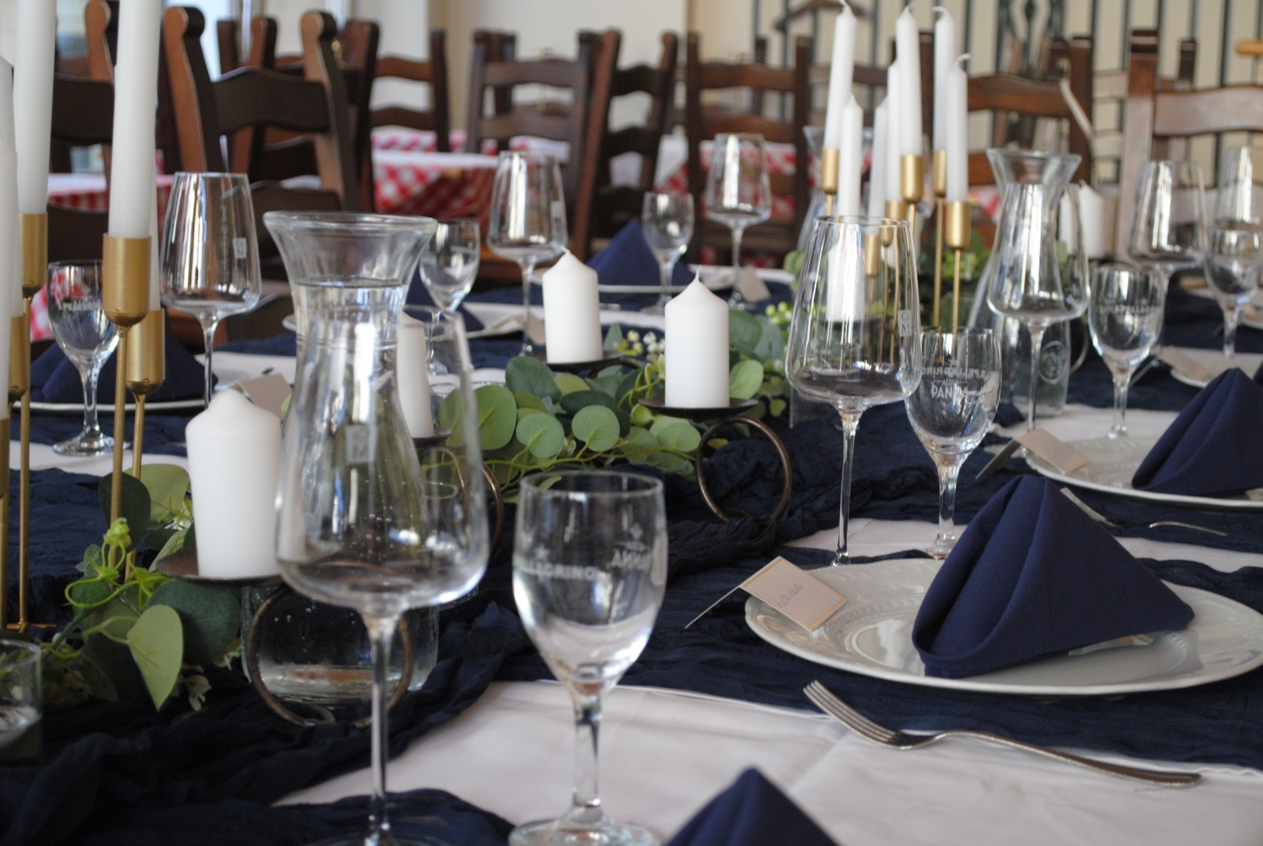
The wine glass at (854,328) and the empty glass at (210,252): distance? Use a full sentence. The empty glass at (210,252) lies at a distance from the wine glass at (854,328) of about 0.56 m.
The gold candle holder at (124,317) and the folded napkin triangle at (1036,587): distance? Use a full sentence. The gold candle holder at (124,317) and the folded napkin triangle at (1036,587) sit about 0.55 m from each other.
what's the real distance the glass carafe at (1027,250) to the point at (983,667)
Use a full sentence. As the crow flies, the glass carafe at (1027,250) to the point at (983,667) is 0.70 m.
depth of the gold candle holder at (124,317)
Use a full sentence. By my estimate, the gold candle holder at (124,317) is 1.22 m from the camera.
